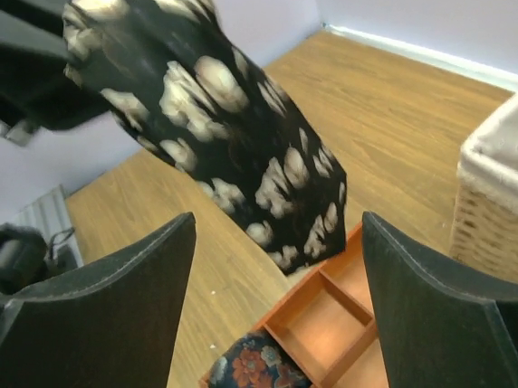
<question>In normalised coordinates running from -1 at the right edge to +1 at the left edge, is the coiled black flower-dotted fabric necktie's horizontal coordinate negative or positive?</question>
<answer>Positive</answer>
<question>If the hand sits mid-frame, which side of it, left or right, has less room to spare because of the coiled black flower-dotted fabric necktie?</question>
<answer>Left</answer>
<question>If someone looks at this photo as it is, which side, left or right, should they search for the wicker basket at [516, 224]?</question>
<answer>Right</answer>
